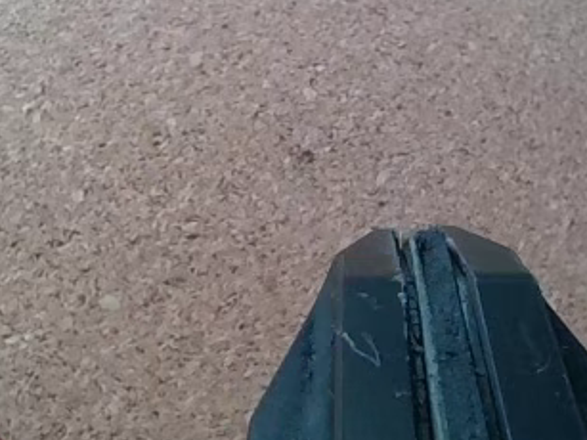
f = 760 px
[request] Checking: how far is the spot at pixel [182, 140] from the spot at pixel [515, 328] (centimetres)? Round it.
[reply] About 14 centimetres.
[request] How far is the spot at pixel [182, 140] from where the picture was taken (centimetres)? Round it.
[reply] About 19 centimetres.
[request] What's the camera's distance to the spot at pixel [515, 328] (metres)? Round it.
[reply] About 0.07 metres.
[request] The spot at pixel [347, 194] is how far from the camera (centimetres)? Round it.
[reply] About 19 centimetres.
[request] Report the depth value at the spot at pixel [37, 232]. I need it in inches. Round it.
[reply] About 7 inches.
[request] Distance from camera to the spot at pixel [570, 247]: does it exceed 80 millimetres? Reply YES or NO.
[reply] YES.
